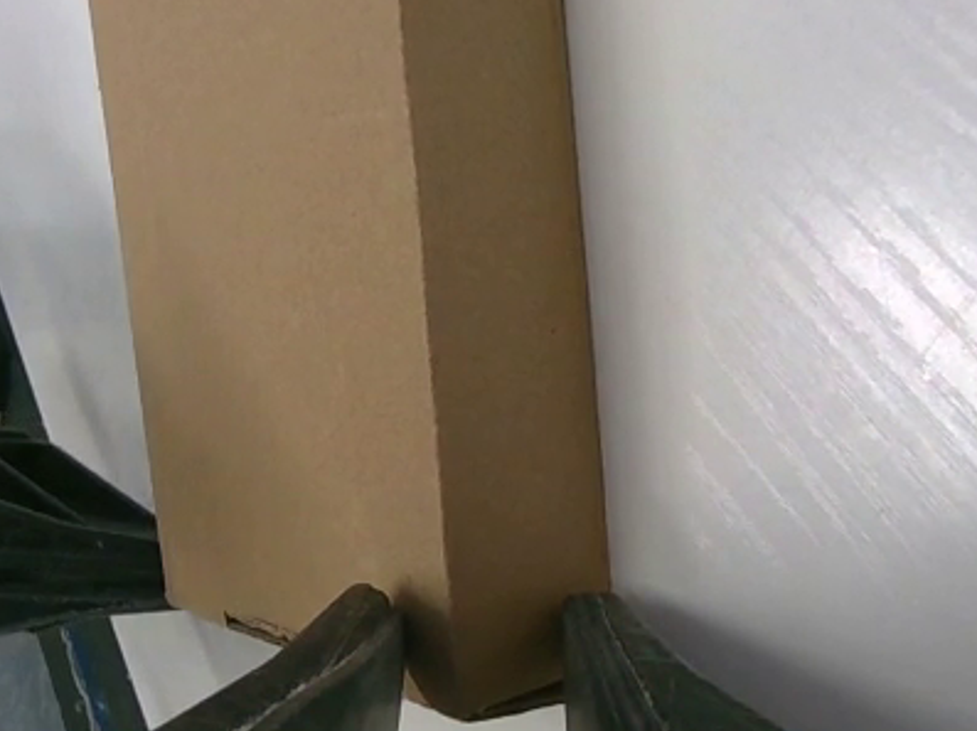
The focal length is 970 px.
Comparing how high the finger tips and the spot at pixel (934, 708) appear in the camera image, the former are higher.
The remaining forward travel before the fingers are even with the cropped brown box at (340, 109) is 2.1 inches.
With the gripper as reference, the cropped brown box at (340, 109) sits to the left.
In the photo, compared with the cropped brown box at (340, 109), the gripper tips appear lower.
